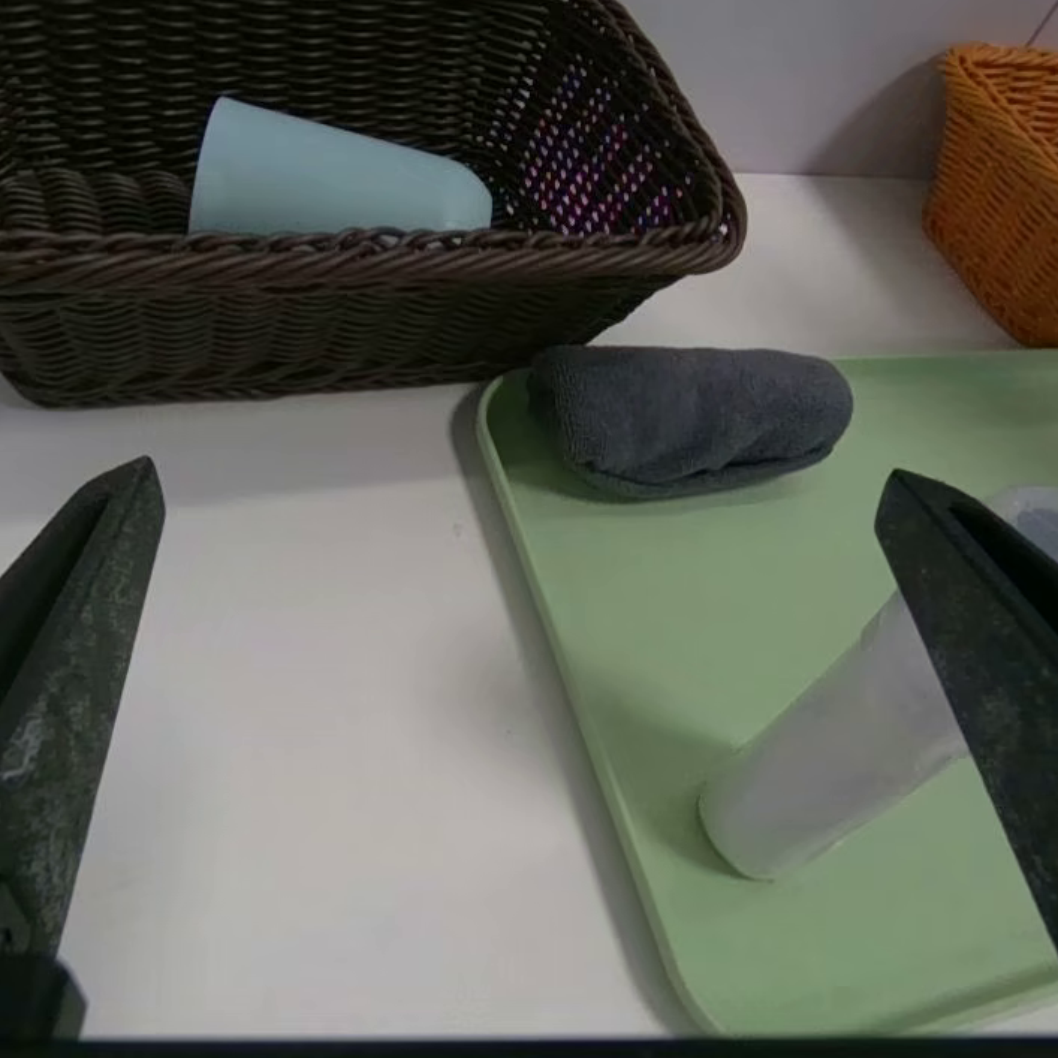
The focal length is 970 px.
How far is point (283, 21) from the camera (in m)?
0.41
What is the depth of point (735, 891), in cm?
29.8
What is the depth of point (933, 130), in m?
0.58
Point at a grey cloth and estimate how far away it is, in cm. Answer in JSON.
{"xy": [678, 424], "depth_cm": 36.1}
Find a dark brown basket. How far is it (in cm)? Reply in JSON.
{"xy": [20, 95], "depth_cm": 39.8}
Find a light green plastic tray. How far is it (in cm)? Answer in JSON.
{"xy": [705, 596], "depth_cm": 36.6}
